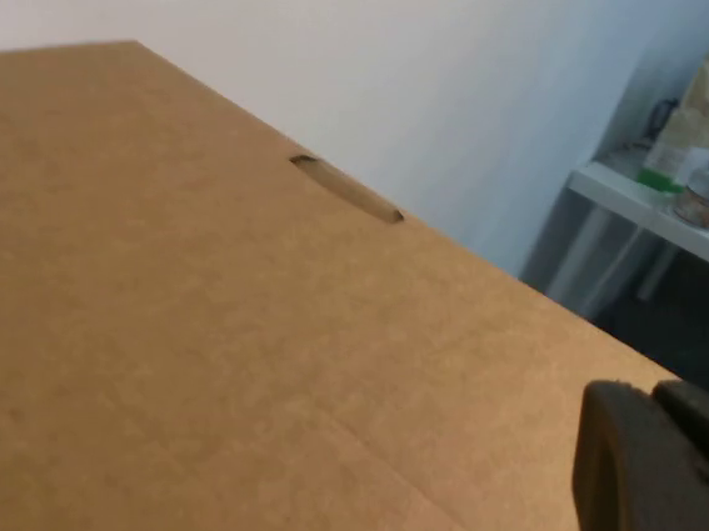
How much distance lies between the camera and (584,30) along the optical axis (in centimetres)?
127.6

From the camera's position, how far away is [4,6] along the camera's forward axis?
0.51m

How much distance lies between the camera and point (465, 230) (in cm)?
128.6

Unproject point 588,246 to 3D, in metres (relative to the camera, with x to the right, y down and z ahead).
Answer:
(0.581, -0.047, 1.892)

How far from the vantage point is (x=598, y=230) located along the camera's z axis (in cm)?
187.9

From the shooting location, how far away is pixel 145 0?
0.59 m

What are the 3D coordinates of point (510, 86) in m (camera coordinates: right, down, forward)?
(0.237, -0.272, 1.161)

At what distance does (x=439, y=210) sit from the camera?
3.848 ft

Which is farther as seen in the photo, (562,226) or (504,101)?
(562,226)

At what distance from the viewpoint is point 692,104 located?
61.41 inches

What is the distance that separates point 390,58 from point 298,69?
0.16 m

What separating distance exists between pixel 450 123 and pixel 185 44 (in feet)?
1.68

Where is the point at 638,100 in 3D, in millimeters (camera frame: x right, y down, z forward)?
(629, -366, 1699)

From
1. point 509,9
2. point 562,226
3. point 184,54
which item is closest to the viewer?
point 184,54

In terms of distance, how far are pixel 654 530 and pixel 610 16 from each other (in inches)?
55.20

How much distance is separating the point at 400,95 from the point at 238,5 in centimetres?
31.2

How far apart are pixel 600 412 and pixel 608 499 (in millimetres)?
12

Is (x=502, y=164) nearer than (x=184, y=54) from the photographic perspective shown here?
No

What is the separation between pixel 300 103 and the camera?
2.588 feet

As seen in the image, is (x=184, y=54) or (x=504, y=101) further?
(x=504, y=101)

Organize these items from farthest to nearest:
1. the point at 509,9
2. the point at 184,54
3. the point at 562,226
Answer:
the point at 562,226 → the point at 509,9 → the point at 184,54

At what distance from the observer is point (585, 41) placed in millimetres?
1305

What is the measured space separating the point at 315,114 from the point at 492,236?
65.4cm
